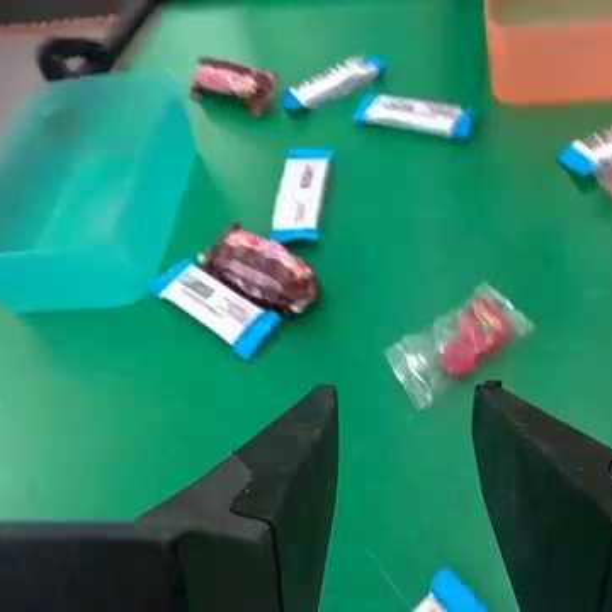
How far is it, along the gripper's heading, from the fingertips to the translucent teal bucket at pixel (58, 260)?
Roughly 21.9 centimetres ahead of the tips.
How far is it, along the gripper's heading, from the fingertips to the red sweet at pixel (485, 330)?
Roughly 18.2 centimetres ahead of the tips.
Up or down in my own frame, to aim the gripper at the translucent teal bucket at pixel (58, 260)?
Shift down.
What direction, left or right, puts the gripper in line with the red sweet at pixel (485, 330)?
That's right.
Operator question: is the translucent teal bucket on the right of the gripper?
no
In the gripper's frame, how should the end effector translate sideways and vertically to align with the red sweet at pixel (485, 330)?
Move the gripper 5.9 centimetres to the right and 5.7 centimetres down.
